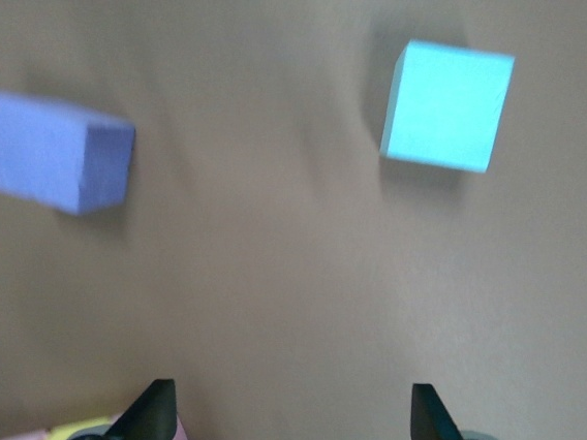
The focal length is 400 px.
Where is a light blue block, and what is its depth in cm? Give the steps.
Pixel: (448, 92)
Endpoints: (436, 164), (457, 47)
Apparent size = √((457 − 436)² + (164 − 47)²) = 119 px
Physical size ≈ 6.4 cm
Depth = focal length × physical size ÷ apparent size = 400 × 6.4 ÷ 119 = 21.5 cm
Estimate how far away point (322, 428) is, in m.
0.354
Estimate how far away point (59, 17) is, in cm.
28.2
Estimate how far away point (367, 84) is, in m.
0.279
